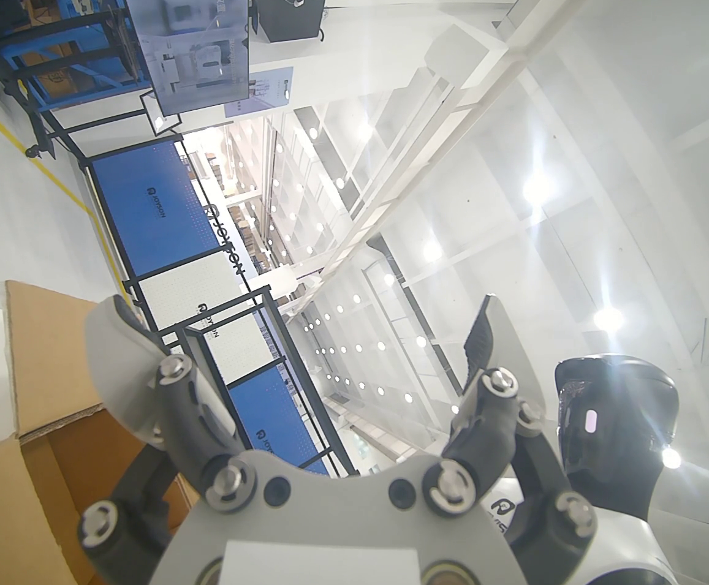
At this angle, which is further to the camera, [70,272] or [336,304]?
[336,304]

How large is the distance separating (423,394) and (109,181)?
6.408 meters

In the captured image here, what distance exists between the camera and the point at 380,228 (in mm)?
6441

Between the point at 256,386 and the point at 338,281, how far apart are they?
4537 millimetres

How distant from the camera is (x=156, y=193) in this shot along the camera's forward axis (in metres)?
2.957

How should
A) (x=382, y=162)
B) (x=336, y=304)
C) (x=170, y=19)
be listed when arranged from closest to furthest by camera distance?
(x=170, y=19) → (x=382, y=162) → (x=336, y=304)

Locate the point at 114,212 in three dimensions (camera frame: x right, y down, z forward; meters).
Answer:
(-2.437, -0.814, 2.762)

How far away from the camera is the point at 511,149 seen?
181.26 inches

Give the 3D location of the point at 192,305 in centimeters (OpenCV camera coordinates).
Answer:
(-165.0, 13.8, 289.0)

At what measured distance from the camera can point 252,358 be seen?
3055 mm

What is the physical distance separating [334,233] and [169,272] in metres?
4.090

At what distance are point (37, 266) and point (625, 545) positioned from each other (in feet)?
8.244

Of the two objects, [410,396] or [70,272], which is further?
[410,396]

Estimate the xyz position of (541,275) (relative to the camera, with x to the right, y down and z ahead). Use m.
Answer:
(2.927, -0.269, 4.643)

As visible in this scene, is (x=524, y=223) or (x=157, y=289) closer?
(x=157, y=289)

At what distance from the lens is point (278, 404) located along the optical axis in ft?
9.878

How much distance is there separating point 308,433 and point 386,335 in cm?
388.9

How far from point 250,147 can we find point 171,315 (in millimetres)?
4334

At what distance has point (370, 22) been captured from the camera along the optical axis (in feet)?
10.594

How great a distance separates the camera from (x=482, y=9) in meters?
3.583

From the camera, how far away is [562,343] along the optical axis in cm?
457.0

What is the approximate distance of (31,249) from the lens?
149.4 cm

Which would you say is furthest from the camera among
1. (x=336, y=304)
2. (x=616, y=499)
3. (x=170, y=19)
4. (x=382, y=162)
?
(x=336, y=304)
